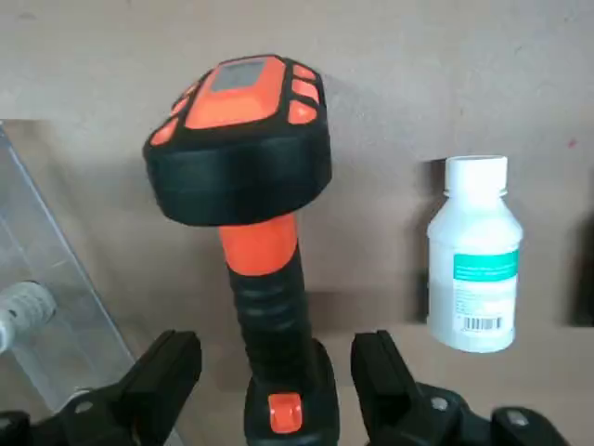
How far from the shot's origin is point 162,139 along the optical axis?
122mm

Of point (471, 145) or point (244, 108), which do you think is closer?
point (244, 108)

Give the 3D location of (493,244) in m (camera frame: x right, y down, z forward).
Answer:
(0.094, 0.009, 0.173)

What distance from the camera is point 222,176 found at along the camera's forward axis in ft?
0.369

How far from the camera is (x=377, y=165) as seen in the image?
0.205m

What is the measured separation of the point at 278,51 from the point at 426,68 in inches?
3.14

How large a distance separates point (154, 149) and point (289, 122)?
0.046 metres

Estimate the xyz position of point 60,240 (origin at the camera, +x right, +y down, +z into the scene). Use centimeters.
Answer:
(-14.8, 0.8, 22.1)

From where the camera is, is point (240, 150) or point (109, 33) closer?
point (240, 150)

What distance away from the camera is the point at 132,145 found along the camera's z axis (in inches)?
8.09

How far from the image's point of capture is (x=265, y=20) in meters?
0.187

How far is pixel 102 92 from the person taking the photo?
19.8cm

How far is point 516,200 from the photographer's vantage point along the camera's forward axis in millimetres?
209

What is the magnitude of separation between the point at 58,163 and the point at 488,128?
0.248 meters

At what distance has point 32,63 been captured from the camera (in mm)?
196

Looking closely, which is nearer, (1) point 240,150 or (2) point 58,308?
(1) point 240,150

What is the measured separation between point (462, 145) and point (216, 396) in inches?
8.87

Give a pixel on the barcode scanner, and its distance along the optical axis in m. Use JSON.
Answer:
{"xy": [266, 242], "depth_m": 0.133}

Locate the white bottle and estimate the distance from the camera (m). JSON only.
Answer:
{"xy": [474, 279], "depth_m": 0.177}
